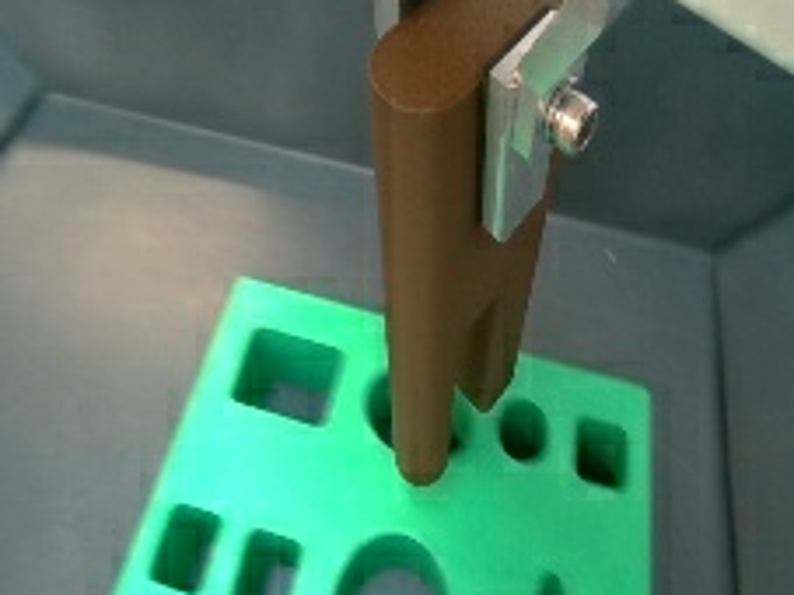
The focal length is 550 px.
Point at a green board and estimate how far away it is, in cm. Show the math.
Pixel: (278, 495)
Edges: (152, 502), (648, 502)
Size in the image = 648 − 152 = 496 px
Actual size ≈ 23.6 cm
Distance = focal length × actual size / size in the image = 550 × 23.6 / 496 = 26.2 cm
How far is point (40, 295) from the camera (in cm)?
35.7
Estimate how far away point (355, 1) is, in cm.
34.7
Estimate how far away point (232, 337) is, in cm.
29.3
